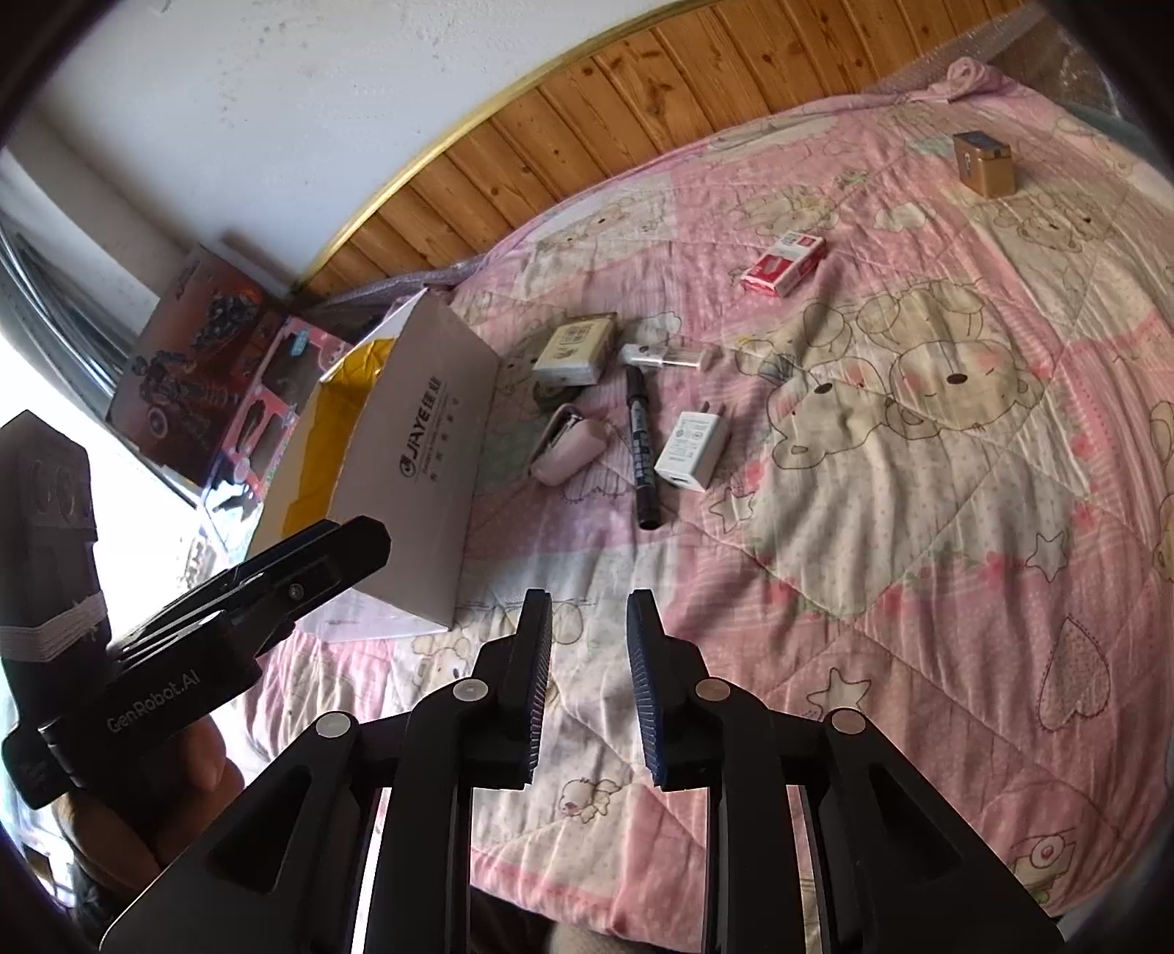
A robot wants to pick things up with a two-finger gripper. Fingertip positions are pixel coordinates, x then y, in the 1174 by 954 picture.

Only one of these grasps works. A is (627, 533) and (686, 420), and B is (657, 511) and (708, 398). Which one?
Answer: B

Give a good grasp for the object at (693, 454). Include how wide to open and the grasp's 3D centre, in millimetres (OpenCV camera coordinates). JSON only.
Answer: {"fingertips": [[656, 449], [737, 465]], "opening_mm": 60, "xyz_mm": [69, -18, 268]}

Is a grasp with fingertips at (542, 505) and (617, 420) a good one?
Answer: No

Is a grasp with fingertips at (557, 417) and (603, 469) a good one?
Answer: Yes

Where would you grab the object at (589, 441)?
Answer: [[532, 492], [606, 412]]

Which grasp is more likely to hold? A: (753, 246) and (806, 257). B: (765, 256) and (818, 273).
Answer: B

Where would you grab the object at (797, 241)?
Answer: [[761, 248], [831, 277]]

